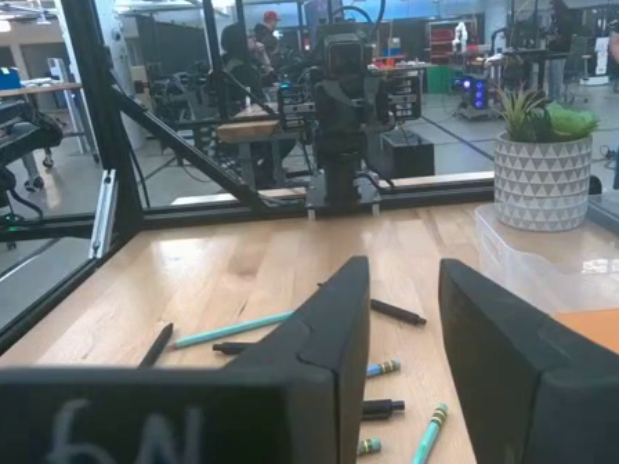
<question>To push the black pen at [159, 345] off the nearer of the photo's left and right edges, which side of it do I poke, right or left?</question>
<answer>right</answer>
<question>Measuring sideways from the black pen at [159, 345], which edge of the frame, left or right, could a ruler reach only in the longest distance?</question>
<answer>right</answer>
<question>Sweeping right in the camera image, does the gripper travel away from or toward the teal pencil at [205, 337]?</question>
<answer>away from</answer>
